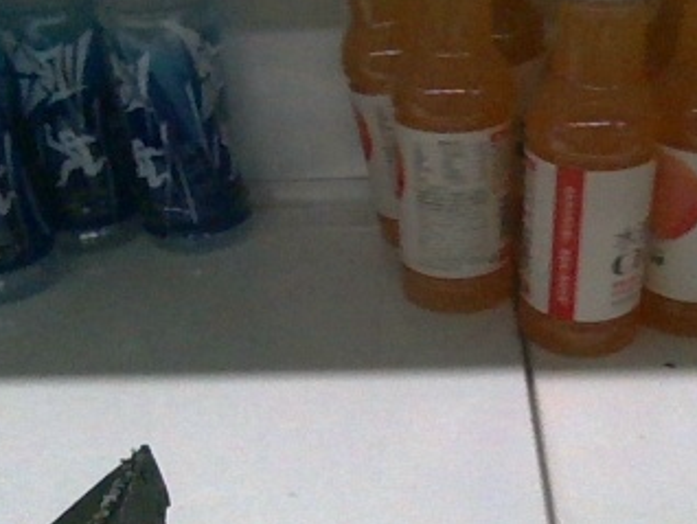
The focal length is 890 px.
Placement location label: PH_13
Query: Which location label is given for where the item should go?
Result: PH_13
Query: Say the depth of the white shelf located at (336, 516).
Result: approx. 35.3 cm
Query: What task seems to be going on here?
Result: Picking or stocking drinks
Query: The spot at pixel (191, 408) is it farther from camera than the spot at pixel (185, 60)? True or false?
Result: false
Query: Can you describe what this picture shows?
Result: Several bottles of orange-colored drink stand on the right of a white surface, with blue patterned containers on the left and a dark gripper tip at the bottom left.
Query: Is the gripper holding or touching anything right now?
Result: No, the visible gripper tip doesn't appear to be holding or touching anything.
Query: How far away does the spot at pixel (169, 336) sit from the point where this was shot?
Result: approx. 48.1 cm
